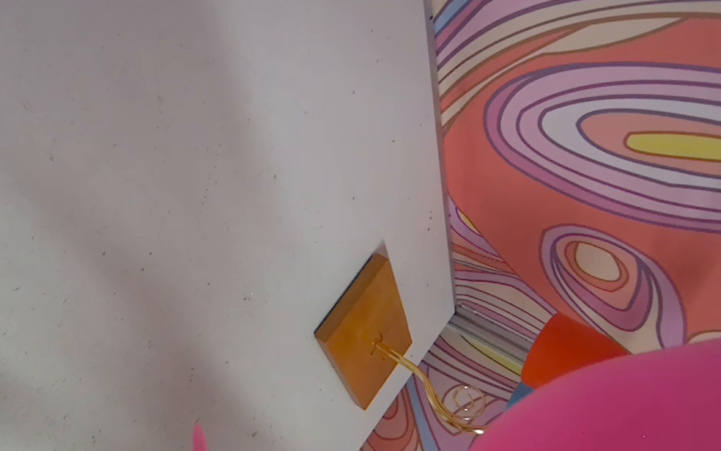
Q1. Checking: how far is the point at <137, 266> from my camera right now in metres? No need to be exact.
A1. around 0.32 meters

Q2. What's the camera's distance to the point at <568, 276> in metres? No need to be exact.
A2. around 0.76 meters

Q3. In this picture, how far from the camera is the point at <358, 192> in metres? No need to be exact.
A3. around 0.53 meters

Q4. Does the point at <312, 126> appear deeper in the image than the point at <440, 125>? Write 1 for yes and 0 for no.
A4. 0

